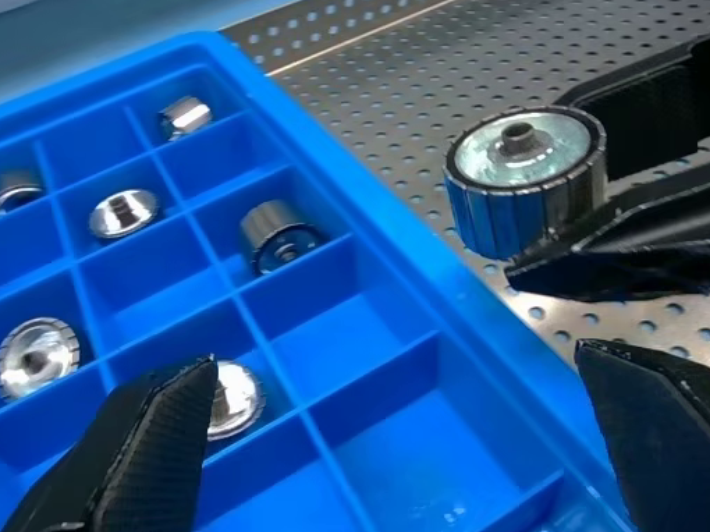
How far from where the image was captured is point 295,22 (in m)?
0.406

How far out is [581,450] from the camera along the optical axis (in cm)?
13.0

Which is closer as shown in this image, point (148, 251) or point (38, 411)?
point (38, 411)

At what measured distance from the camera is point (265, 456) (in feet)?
0.558

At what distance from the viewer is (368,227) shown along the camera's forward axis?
0.655 ft

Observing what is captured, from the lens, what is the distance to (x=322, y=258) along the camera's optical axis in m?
0.213

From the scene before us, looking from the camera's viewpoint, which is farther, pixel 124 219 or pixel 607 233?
pixel 124 219

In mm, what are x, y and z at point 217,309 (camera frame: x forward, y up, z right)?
(200, -16, -51)

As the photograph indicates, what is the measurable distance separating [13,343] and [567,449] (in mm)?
197

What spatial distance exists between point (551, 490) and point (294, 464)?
0.083 metres

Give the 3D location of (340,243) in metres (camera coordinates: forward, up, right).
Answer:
(0.212, 0.009, -0.006)

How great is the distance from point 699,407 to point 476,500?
0.115 metres

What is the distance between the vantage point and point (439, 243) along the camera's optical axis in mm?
182

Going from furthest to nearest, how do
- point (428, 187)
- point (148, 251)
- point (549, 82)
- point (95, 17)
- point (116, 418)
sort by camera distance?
point (95, 17), point (549, 82), point (428, 187), point (148, 251), point (116, 418)

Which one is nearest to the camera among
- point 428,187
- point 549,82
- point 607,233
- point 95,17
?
point 607,233

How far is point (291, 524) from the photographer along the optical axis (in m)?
0.174

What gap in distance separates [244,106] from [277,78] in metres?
0.143

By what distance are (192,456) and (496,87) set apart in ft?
1.084

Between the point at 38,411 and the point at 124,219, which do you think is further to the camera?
the point at 124,219

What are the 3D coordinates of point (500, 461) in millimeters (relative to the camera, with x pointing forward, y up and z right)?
(176, -64, 47)

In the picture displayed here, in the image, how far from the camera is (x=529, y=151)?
4.97 inches

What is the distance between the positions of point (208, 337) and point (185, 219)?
0.058 meters

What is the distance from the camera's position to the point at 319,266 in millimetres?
214
